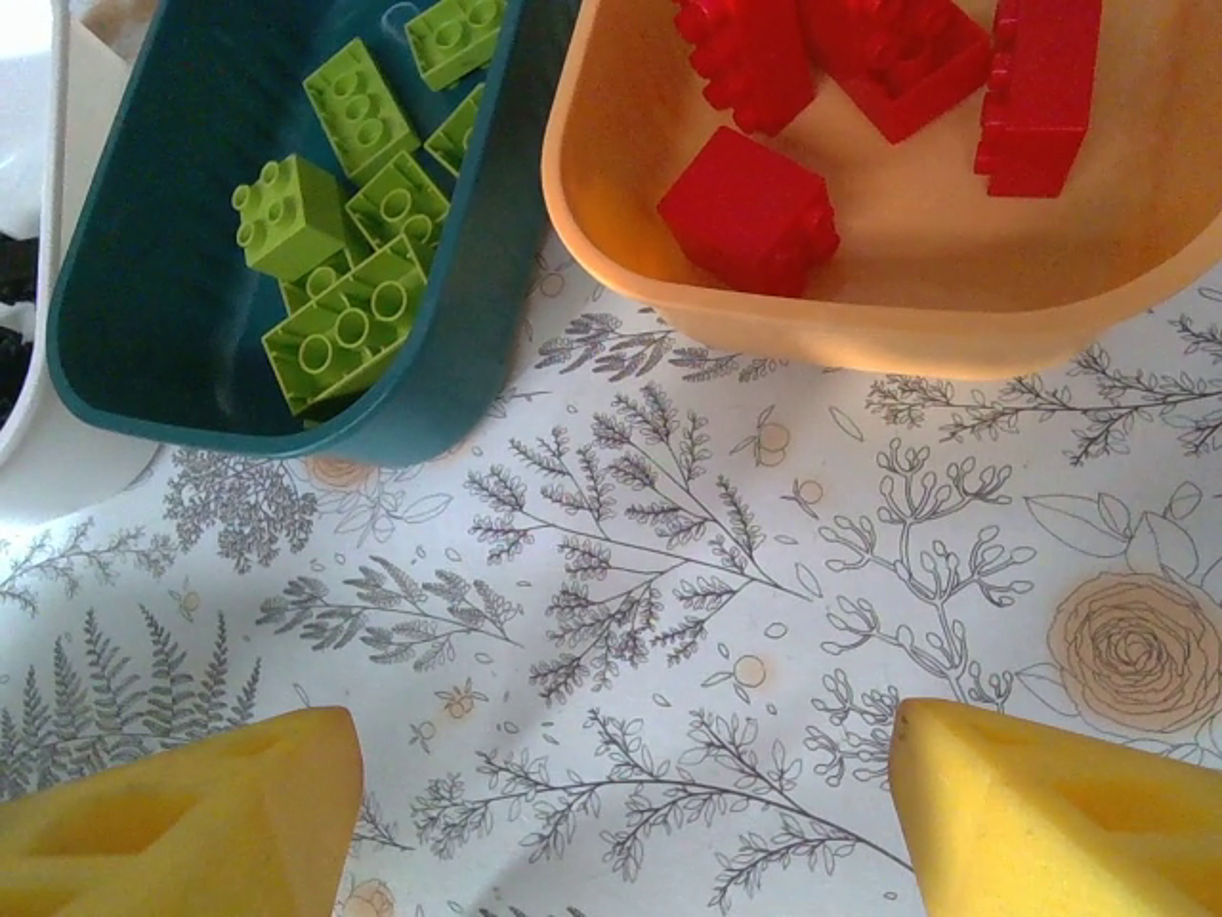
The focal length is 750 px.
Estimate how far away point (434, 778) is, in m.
0.24
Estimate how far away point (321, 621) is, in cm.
26.8
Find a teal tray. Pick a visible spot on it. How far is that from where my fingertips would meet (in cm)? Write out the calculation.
Where the fingertips would meet: at (626, 742), depth ~ 9.3 cm
Teal tray: at (170, 96), depth ~ 28.4 cm
Forward = object depth - fingertip depth = 28.4 - 9.3 = 19.1 cm
Right of the fingertips ~ -17.3 cm
Down from the fingertips ~ -17.5 cm
Distance = sqrt(forward**2 + right**2 + down**2) = sqrt(19.1**2 + (-17.3)**2 + (-17.5)**2) = 31.2 cm
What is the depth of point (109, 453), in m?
0.29
